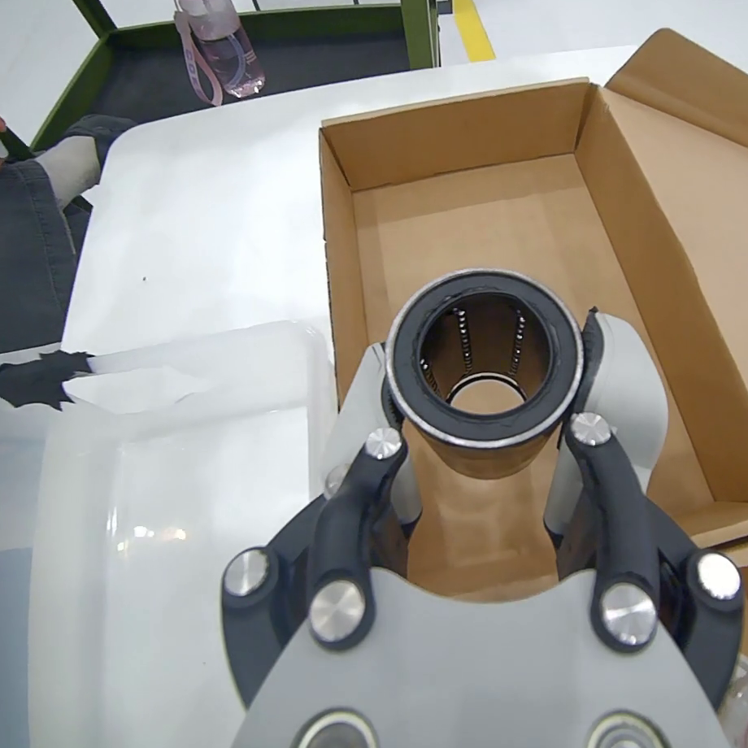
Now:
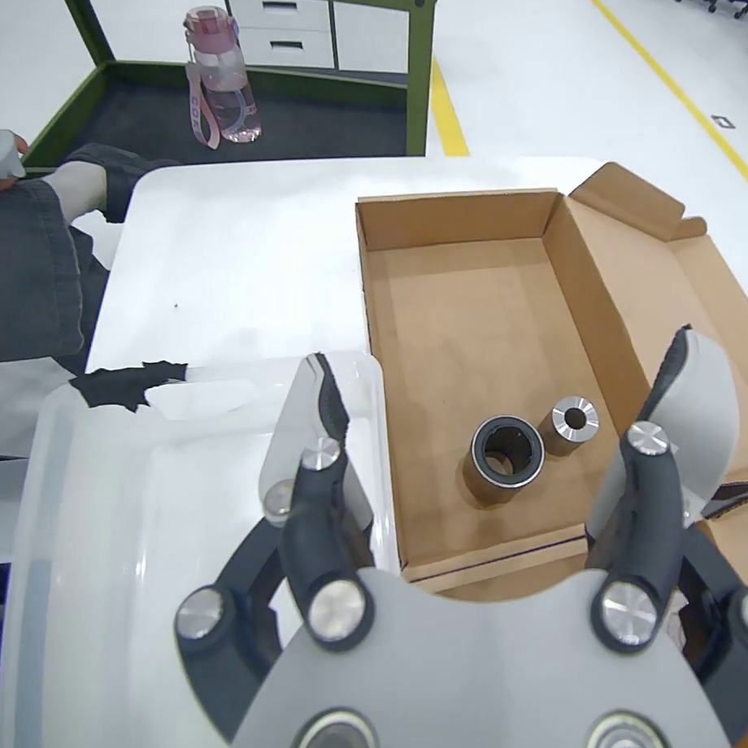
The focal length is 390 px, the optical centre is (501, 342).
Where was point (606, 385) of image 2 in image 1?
[662, 343]
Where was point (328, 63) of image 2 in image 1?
[346, 2]
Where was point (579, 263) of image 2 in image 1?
[621, 180]
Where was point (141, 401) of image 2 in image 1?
[63, 397]
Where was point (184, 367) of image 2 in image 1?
[87, 357]
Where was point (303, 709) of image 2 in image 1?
on the gripper
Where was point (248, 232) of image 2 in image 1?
[220, 186]
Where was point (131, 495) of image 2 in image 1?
[99, 496]
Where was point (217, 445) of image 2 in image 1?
[184, 438]
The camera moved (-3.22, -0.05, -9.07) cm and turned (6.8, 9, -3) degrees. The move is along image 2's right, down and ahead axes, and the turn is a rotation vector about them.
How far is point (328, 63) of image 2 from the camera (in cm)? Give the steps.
In image 1: (346, 2)
Lens distortion: too large to triangulate
Depth by eye ≈ 152.9 cm
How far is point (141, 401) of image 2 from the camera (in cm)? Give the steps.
In image 1: (63, 397)
Lens distortion: too large to triangulate
Depth by eye ≈ 24.1 cm
